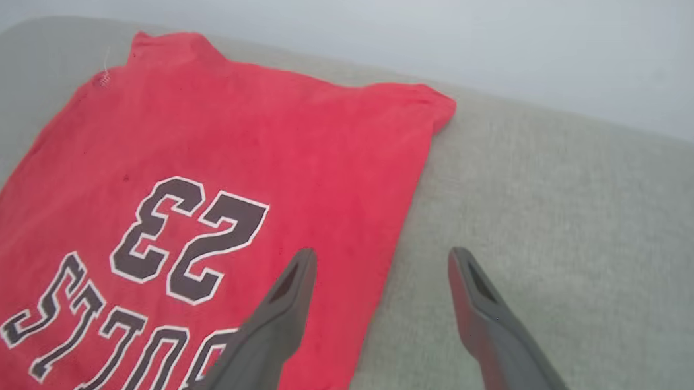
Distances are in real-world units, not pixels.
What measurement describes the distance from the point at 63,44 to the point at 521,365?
1.971 feet

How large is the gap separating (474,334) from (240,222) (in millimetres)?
203

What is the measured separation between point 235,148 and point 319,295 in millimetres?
149

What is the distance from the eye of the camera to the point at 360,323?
207 millimetres

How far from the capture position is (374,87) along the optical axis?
0.990ft

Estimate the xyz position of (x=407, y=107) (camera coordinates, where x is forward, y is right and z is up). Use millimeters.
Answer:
(285, 53, 76)

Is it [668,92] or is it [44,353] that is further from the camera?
[668,92]

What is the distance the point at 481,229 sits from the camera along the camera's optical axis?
0.768 feet

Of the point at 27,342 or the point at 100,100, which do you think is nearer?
the point at 27,342

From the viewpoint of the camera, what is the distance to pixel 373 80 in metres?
0.353

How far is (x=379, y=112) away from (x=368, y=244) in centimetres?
12.0

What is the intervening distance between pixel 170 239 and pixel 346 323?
145mm

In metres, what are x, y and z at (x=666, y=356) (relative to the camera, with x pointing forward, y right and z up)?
(0.182, 0.202, -0.102)

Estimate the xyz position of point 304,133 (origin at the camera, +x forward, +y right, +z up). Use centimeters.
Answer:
(28.8, -3.7, 5.3)

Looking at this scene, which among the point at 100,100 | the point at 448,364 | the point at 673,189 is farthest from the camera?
the point at 100,100

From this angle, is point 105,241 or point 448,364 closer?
point 448,364

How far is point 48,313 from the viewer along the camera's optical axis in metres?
0.229

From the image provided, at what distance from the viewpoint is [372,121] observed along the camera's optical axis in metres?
0.283

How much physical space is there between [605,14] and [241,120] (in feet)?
1.342

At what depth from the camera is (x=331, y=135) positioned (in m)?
0.283

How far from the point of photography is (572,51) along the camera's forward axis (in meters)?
0.386

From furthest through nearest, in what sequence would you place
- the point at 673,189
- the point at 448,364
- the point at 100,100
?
the point at 100,100 > the point at 673,189 > the point at 448,364

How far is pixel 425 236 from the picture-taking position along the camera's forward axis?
9.27 inches
